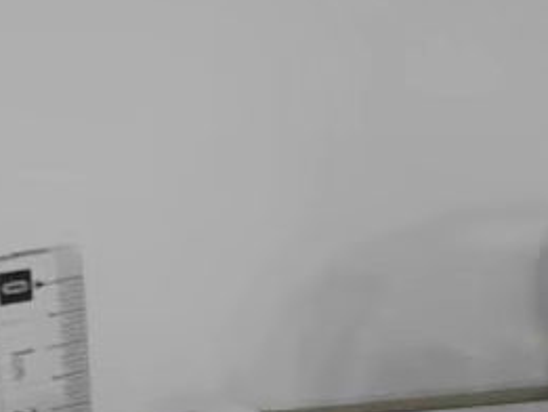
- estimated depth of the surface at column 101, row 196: 326 millimeters
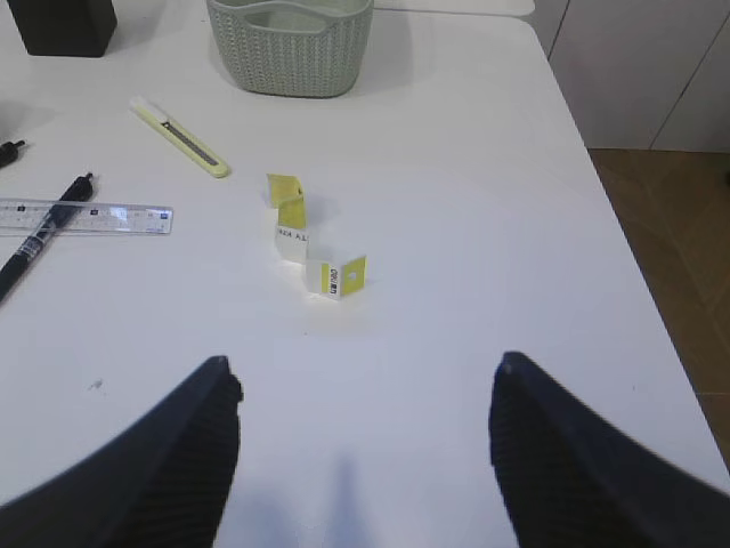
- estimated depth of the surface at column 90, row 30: 553 millimeters
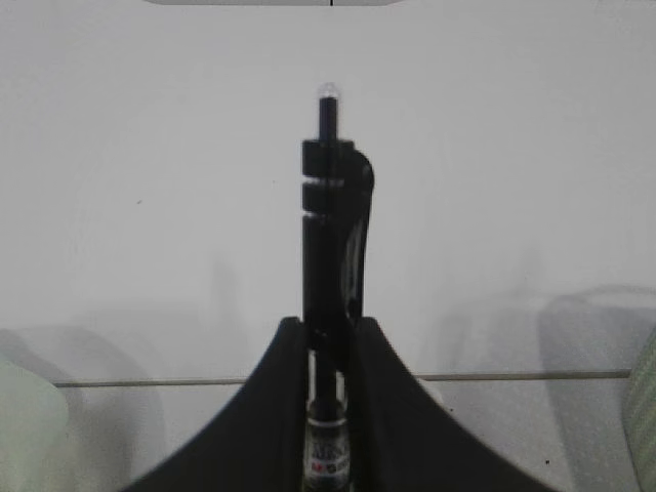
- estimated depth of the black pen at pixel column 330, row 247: 106 millimeters
